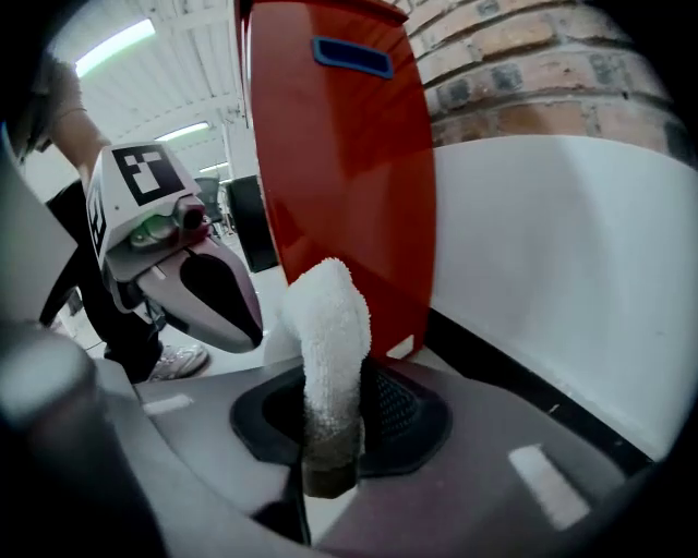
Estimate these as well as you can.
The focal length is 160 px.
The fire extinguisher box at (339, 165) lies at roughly 11.5 cm from the camera.
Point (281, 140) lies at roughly 9.1 cm from the camera.
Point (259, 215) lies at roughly 74.5 cm from the camera.
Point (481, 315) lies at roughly 18.1 cm from the camera.
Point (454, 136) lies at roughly 17.5 cm from the camera.
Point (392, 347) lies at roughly 22.6 cm from the camera.
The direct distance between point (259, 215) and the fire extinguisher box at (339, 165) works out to 79.5 cm.
